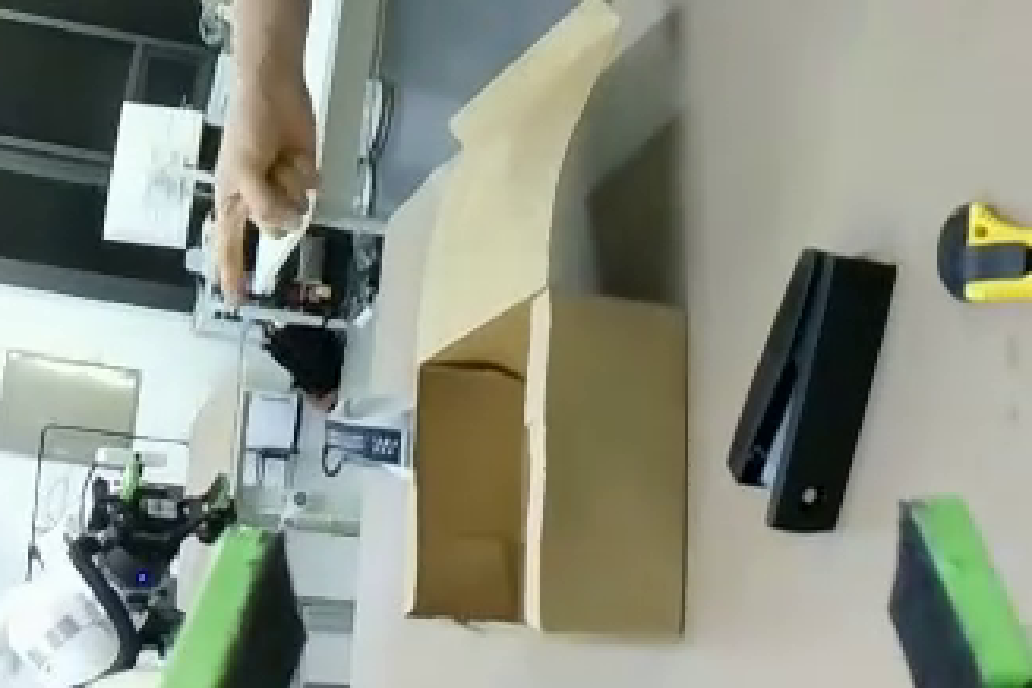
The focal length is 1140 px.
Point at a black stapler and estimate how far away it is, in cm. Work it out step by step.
Location: (809, 386)
Opposite edges: (773, 528), (841, 256)
Span in pixels = √((841 - 773)² + (528 - 256)²) = 280 px
True span ≈ 12.0 cm
Distance from the camera = focal length · true span / span in pixels = 1140 · 12.0 / 280 = 48.9 cm
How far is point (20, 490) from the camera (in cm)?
551.2
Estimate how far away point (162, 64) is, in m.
6.44
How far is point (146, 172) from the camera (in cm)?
473.9
